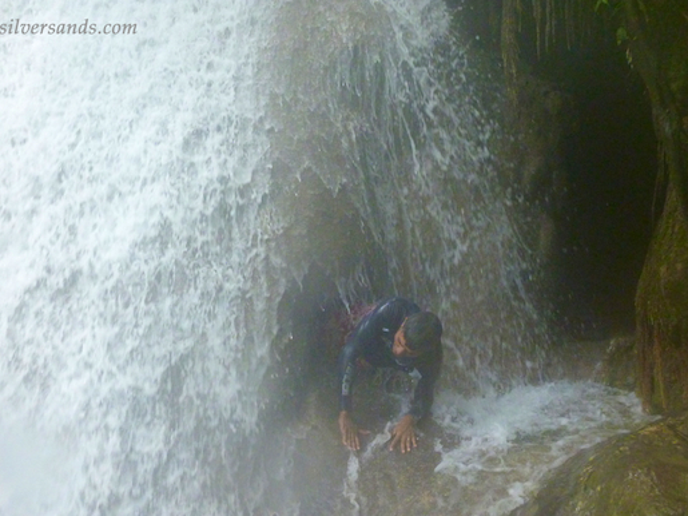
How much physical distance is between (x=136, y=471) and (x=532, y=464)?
279cm

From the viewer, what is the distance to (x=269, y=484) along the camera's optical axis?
4535mm

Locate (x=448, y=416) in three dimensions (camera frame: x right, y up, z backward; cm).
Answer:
(75, -114, -449)

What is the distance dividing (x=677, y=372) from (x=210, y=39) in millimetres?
5045

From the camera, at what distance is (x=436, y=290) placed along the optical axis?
541cm

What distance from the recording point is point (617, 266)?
5.60 m

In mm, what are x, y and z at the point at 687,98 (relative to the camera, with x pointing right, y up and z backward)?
(1668, 775, -3022)

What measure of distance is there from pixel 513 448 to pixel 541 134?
2.89 metres

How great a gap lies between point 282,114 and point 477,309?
2.44 metres

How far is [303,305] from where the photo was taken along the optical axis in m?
5.11

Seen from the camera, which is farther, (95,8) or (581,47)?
(95,8)

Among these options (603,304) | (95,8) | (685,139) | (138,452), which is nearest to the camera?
(685,139)

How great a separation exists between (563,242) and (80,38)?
17.5 ft

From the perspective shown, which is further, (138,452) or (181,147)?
(181,147)

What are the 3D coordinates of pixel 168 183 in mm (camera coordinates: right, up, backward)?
(-1542, 654, -5549)

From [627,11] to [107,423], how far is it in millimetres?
4349

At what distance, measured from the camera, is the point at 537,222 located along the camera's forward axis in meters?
5.61

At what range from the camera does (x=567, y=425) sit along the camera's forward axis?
420cm

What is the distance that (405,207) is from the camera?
218 inches

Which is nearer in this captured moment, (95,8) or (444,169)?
(444,169)

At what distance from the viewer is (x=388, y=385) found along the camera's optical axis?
4765 millimetres

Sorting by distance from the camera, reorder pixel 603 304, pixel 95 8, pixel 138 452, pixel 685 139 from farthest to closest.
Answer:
pixel 95 8 → pixel 603 304 → pixel 138 452 → pixel 685 139

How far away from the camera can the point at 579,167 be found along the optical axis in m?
5.56
